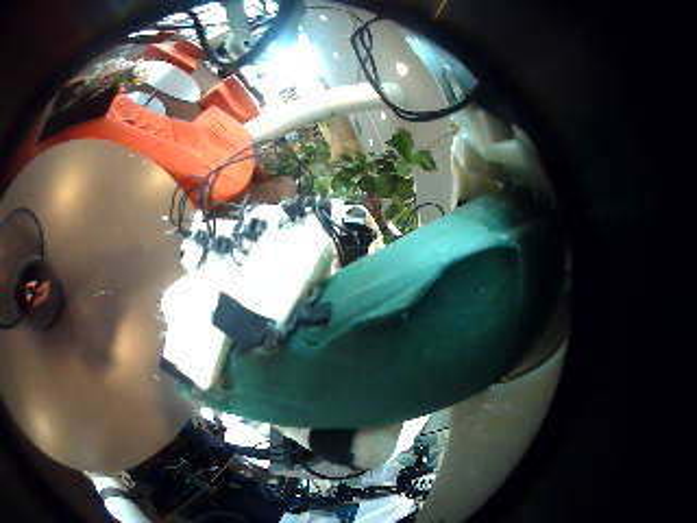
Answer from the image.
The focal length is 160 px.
**Question:** distance camera the point at x=144, y=205
A rough figure will do. Spell it out.
**Answer:** thirty-six centimetres

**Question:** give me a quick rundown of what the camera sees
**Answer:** It's a fisheye view of a cluttered indoor space with black around the circular image. A white boxy thing with dark parts sits near the middle, with leafy greenery behind it and orange parts at upper left. Dark cables run through several areas and there's a bright light near the top.

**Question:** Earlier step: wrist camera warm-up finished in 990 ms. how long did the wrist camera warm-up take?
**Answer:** The warm-up took 990 ms.

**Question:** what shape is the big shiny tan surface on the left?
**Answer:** Rounded, like a disc or dome

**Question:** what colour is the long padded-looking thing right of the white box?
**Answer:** It's teal green.

**Question:** Is it the leafy pot plant located at x=360, y=175 or the point at x=404, y=205 that's farther from the camera?
**Answer:** the leafy pot plant located at x=360, y=175

**Question:** Identify the one closer to the camera: the point at x=231, y=177 or the point at x=160, y=262.
**Answer:** the point at x=160, y=262

**Question:** Please compute the straight-line distance between the point at x=160, y=262 and the leafy pot plant located at x=360, y=175. A rough figure will do. Spell it out.
**Answer:** two hundred six centimetres

